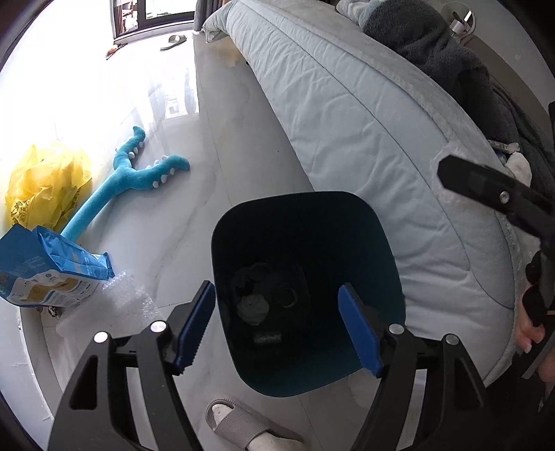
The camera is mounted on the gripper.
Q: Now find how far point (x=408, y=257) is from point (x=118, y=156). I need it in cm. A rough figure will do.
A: 72 centimetres
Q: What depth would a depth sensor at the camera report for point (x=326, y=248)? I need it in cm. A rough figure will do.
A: 38 centimetres
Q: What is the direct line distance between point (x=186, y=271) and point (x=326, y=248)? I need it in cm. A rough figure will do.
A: 31 centimetres
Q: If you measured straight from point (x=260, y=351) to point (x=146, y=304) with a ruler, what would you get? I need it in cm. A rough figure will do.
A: 27 centimetres
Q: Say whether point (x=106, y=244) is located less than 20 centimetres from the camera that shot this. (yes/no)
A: no
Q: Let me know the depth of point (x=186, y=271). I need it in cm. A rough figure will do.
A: 45 centimetres
